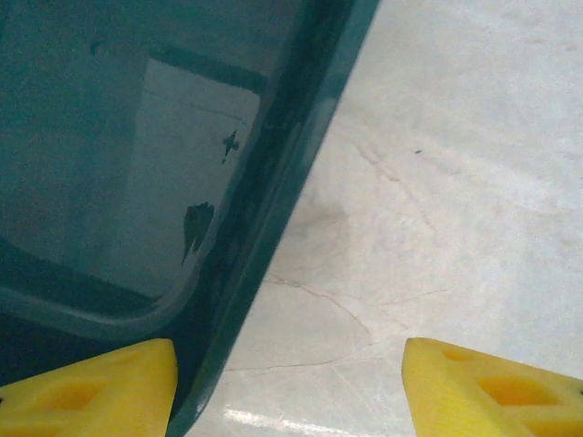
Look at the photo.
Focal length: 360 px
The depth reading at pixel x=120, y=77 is 140 millimetres.
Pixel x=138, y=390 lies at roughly 71 millimetres from the camera.
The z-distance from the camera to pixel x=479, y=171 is 156 millimetres.
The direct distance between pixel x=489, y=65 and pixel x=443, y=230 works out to 70 millimetres.
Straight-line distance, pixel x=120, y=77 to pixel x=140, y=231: 62 millimetres.
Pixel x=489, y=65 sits 149 millimetres from the camera.
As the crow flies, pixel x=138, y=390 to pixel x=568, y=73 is 193 millimetres.
